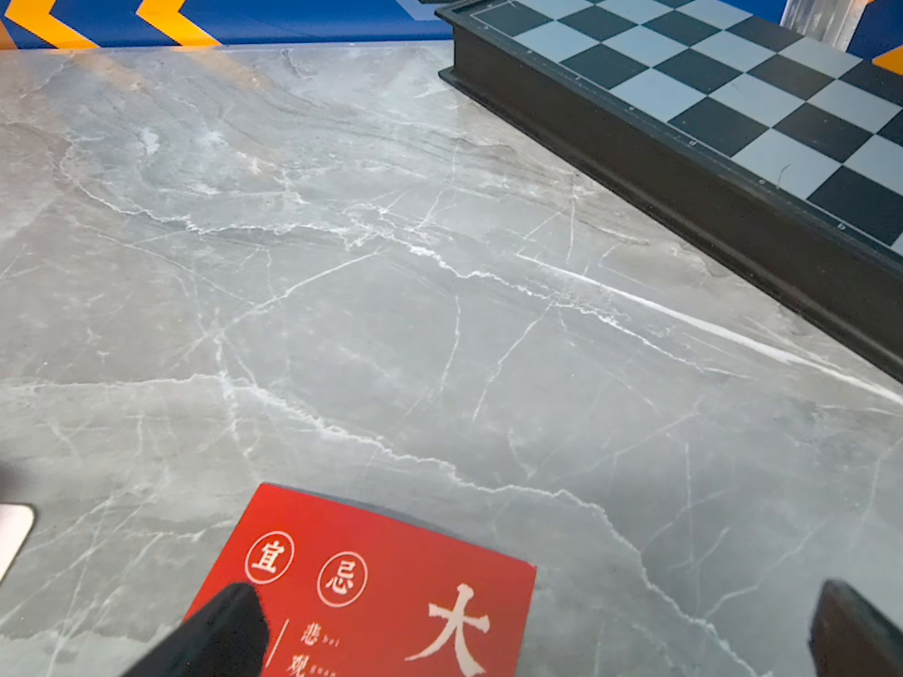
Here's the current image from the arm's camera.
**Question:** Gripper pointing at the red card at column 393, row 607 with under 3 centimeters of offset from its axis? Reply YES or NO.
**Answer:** NO

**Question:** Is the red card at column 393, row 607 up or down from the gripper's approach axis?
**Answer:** down

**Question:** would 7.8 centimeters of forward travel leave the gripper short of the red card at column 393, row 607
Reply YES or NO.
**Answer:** NO

